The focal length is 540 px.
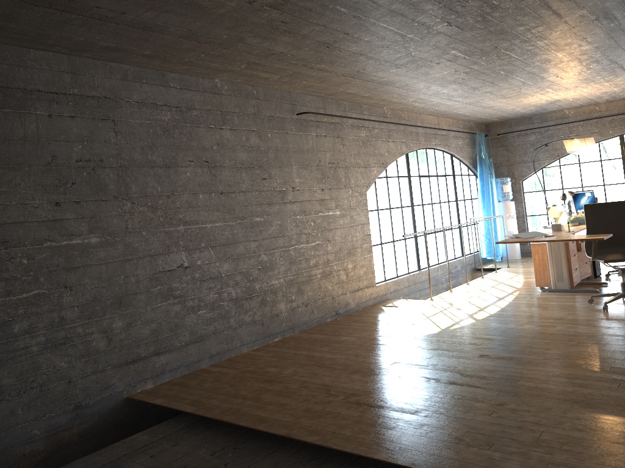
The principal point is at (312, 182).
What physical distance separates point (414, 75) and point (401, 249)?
27180mm

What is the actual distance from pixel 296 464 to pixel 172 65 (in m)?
3.09

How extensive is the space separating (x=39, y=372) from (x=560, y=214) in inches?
209

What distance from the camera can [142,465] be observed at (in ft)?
9.73

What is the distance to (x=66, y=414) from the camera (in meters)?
3.61

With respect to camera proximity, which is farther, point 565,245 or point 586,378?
point 565,245

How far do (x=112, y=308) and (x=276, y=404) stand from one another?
141cm

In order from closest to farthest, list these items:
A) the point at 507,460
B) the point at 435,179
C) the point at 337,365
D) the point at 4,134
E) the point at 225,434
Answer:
1. the point at 507,460
2. the point at 225,434
3. the point at 4,134
4. the point at 337,365
5. the point at 435,179

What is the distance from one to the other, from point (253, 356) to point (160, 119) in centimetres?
220

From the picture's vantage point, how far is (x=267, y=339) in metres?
5.14

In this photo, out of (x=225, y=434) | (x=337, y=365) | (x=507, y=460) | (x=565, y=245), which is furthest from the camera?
(x=565, y=245)

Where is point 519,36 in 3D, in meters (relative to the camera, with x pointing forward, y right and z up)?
(4.54, 1.75, 1.23)

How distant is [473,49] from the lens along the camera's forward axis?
480cm

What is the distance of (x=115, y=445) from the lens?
3269 mm

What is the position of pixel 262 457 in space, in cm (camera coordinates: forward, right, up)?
(292, -27, -149)

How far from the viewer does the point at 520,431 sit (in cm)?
275

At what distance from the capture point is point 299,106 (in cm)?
591

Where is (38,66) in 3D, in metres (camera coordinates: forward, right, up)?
(3.72, -1.89, 0.80)

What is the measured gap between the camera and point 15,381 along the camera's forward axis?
3389 mm

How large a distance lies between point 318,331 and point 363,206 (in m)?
1.81

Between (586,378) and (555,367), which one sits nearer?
(586,378)

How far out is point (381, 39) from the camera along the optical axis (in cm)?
427
